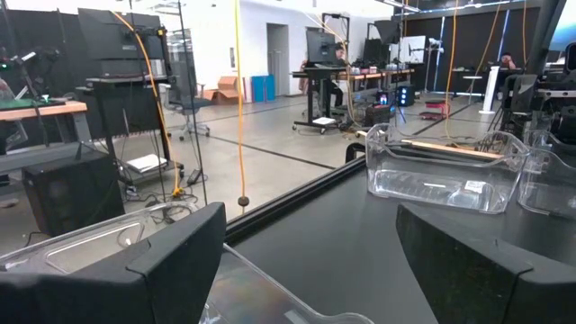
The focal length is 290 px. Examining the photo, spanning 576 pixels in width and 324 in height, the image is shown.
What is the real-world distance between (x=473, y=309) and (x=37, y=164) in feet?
6.88

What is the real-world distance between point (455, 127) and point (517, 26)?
62.05 inches

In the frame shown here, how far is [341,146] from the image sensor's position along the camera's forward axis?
9.990 feet

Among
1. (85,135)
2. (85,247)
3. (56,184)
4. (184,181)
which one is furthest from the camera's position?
(184,181)

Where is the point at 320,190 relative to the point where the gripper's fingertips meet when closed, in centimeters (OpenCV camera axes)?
(4.7, 2.9, 44.3)

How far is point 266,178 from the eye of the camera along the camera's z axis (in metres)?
2.35

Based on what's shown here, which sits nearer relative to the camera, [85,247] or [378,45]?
[85,247]

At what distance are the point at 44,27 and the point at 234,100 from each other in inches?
105.13

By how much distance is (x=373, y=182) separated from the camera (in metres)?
0.53

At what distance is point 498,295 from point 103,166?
6.627 ft

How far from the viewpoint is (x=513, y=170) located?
427 millimetres

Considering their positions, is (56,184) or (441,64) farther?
(441,64)

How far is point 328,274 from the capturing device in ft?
1.11

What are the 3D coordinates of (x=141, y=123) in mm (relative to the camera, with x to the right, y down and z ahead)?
(-1109, -309, 2161)

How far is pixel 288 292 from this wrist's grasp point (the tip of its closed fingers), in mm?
224

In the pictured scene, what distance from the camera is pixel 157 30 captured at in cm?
198.5

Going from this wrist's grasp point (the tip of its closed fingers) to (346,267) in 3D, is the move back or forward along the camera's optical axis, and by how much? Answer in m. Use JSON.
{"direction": "forward", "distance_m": 0.238}

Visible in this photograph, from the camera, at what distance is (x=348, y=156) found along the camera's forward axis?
2.503 ft

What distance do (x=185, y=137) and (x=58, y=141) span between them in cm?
163.1

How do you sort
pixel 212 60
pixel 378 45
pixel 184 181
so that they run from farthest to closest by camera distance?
pixel 212 60 → pixel 378 45 → pixel 184 181

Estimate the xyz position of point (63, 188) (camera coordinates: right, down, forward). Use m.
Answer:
(-1.244, 0.128, 1.580)

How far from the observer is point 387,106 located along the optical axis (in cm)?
348.8

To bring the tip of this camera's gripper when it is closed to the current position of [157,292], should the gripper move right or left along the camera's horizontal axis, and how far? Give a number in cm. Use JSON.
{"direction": "left", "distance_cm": 3.9}

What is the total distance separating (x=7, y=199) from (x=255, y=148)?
200.3 centimetres

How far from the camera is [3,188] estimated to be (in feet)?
7.16

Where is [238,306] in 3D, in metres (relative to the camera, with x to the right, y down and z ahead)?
(-0.054, 0.146, 0.299)
